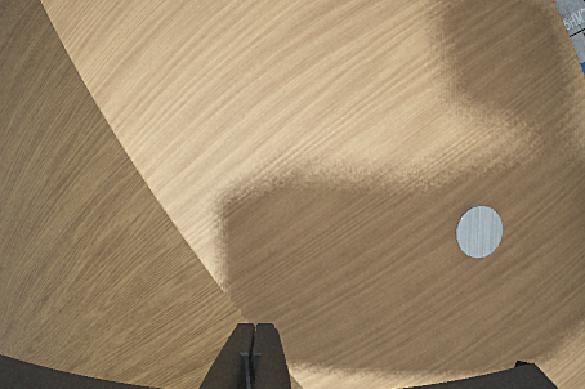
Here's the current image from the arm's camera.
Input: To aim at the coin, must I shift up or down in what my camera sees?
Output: up
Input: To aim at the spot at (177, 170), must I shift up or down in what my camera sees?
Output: up
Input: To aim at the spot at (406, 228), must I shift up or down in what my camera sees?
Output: up
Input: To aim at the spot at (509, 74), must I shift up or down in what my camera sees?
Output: up
